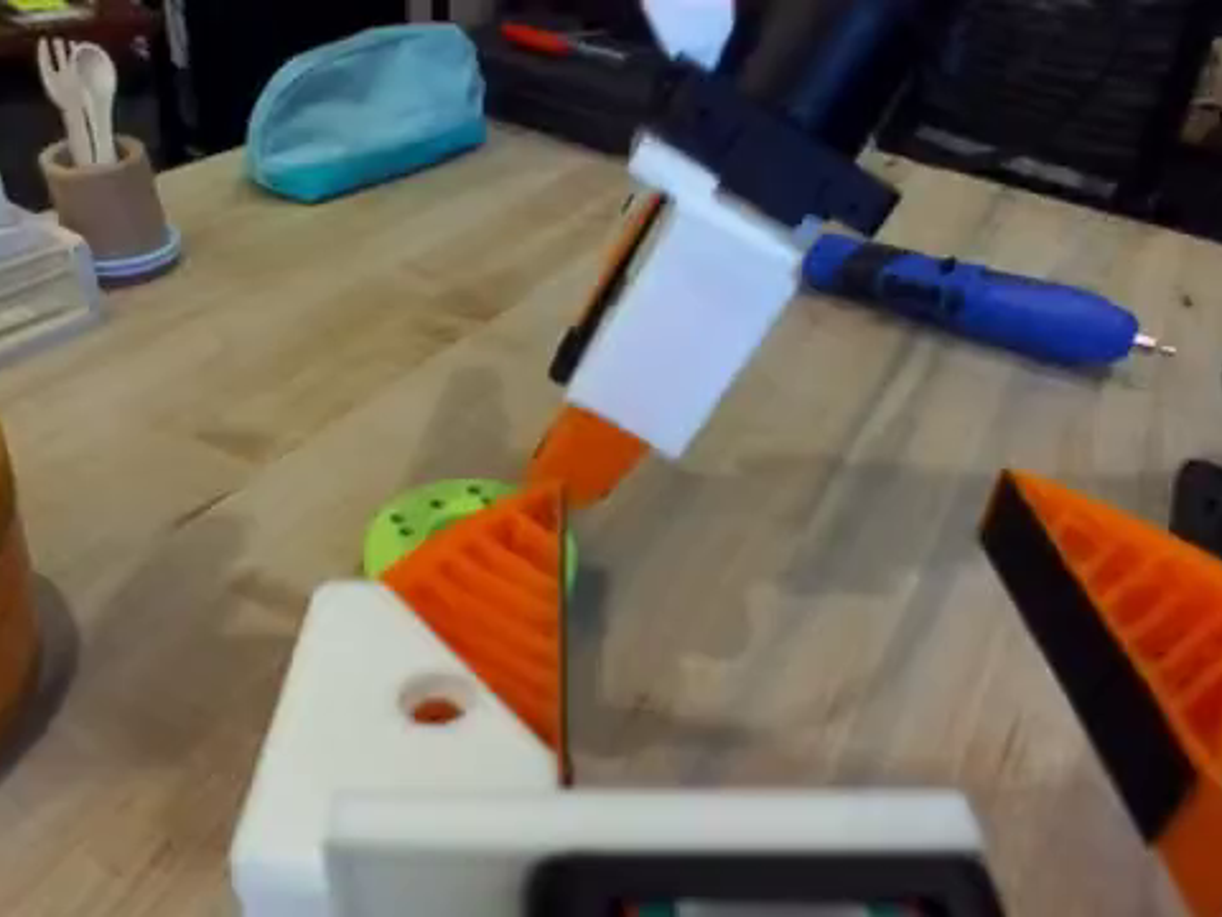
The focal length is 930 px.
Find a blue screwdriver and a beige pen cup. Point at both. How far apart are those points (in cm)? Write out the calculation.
Blue screwdriver: at (1062, 327), depth ≈ 56.9 cm
Beige pen cup: at (108, 205), depth ≈ 53.8 cm
Gap in the image plane ≈ 57.5 cm
Depth gap = 56.9 − 53.8 = 3.1 cm
Total distance = √(gap in the image plane² + depth gap²) = √(57.5² + 3.1²) = 57.6 cm
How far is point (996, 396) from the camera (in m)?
0.553
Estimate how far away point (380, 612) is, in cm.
12.6
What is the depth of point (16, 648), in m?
0.296
